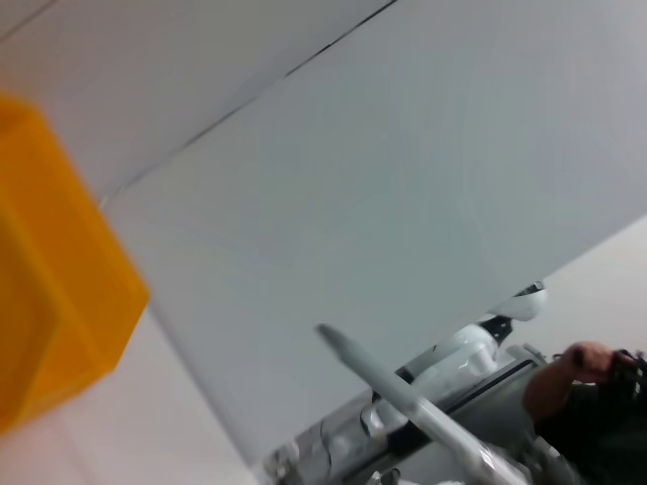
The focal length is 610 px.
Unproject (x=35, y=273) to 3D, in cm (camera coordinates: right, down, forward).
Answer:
(-17.0, 1.7, 37.7)

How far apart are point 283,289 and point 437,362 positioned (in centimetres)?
119.8

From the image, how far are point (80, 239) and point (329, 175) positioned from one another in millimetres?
371

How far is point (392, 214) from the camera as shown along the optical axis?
793mm

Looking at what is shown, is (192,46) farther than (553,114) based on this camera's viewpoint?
No

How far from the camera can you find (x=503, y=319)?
2.060m

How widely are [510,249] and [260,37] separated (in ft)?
1.298

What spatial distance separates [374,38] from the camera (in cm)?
79.2

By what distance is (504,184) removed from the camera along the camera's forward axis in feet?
2.540

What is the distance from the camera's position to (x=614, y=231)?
30.00 inches

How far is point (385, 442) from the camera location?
6.486 feet

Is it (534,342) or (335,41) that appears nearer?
(335,41)

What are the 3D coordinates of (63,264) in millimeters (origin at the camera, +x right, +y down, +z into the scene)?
(-208, 16, 511)

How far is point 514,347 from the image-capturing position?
212.1 centimetres

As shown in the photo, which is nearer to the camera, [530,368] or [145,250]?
[145,250]

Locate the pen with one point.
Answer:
(414, 405)

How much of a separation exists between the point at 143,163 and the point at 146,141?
0.063m

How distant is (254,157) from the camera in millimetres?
815
